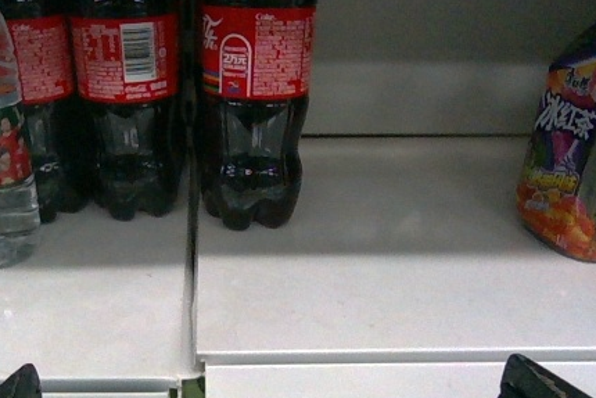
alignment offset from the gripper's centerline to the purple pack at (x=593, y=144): Right: 235 millimetres, then down: 51 millimetres.
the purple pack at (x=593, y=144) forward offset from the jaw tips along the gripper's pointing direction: 279 millimetres.
